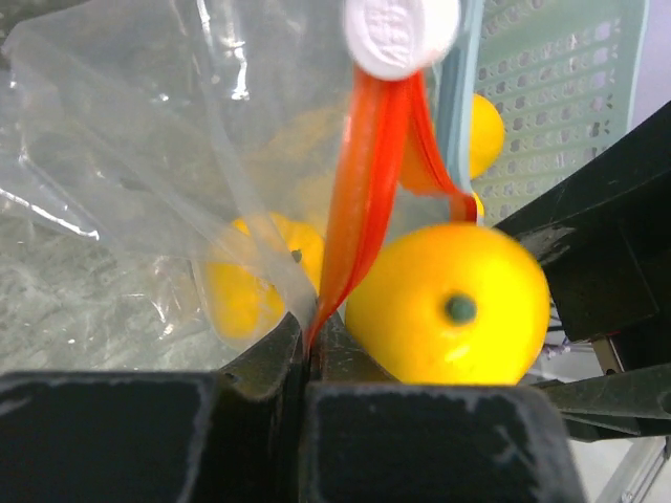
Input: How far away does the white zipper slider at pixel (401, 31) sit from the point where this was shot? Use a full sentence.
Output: The white zipper slider at pixel (401, 31) has a depth from the camera of 0.075 m.
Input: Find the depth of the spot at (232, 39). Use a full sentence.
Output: The camera sees the spot at (232, 39) at a depth of 0.320 m.
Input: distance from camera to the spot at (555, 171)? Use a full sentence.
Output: The range from the camera to the spot at (555, 171) is 0.360 m.
